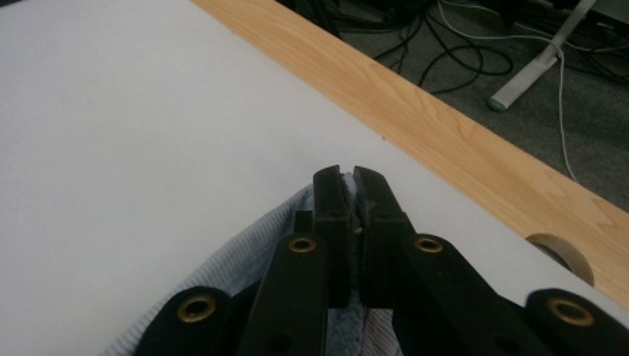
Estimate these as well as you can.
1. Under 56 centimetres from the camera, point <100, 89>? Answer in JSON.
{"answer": true}
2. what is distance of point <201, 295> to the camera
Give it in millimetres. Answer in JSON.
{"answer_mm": 60}
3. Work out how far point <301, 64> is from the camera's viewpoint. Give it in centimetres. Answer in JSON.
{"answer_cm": 34.2}
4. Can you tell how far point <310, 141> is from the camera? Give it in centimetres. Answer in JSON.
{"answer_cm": 25.9}
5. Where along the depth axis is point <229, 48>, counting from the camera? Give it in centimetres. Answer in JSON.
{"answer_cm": 32.1}
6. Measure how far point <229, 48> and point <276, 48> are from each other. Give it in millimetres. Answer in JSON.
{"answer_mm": 56}
